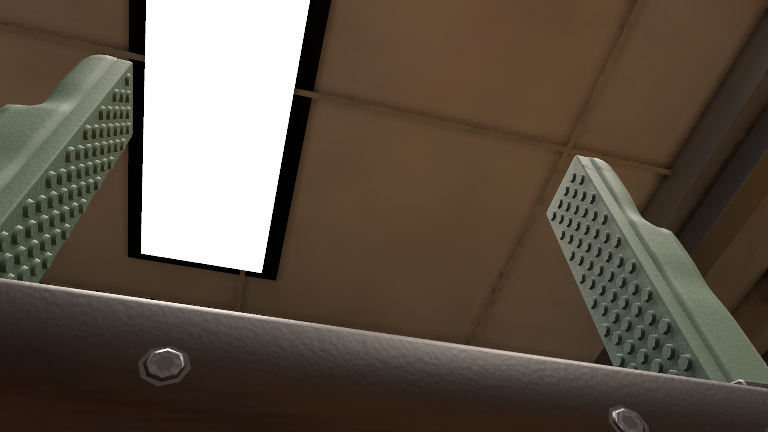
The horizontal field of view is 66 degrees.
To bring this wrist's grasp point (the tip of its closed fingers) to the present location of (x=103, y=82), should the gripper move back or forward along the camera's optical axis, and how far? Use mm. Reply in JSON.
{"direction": "back", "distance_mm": 27}

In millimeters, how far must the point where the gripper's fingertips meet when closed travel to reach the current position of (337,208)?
2001

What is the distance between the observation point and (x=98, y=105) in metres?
0.118

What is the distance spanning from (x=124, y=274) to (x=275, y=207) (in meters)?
0.689

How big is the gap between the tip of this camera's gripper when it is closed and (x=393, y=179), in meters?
1.934

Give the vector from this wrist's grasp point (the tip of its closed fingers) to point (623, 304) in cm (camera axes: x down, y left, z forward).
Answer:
(3.6, -5.5, -3.0)

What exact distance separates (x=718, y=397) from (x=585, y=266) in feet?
0.218

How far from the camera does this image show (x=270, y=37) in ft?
5.631

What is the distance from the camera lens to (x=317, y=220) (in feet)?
7.134

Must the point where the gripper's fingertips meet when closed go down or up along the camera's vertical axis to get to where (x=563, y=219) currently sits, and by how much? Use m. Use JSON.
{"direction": "down", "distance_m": 0.019}

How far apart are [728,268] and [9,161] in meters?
2.488

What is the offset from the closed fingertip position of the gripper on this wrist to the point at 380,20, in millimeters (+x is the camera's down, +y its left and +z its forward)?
(-562, 4, 1602)

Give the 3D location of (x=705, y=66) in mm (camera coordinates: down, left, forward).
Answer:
(-474, -1020, 1877)

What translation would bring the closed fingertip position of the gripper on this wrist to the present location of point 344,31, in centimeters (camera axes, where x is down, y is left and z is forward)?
(-53.4, 11.2, 161.8)

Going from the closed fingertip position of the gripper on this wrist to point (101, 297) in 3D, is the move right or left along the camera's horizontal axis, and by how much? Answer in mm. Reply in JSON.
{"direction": "left", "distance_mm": 24}

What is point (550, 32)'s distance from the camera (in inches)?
70.63

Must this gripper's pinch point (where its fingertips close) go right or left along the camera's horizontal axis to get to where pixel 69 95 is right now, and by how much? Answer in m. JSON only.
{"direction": "left", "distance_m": 0.056}

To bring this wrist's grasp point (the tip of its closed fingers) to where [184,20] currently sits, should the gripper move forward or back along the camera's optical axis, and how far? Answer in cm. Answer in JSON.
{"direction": "forward", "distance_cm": 152.7}

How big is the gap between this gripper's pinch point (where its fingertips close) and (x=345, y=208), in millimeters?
2000

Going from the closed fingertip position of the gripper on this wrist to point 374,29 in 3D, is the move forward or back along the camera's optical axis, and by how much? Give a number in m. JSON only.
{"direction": "forward", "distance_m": 1.618}
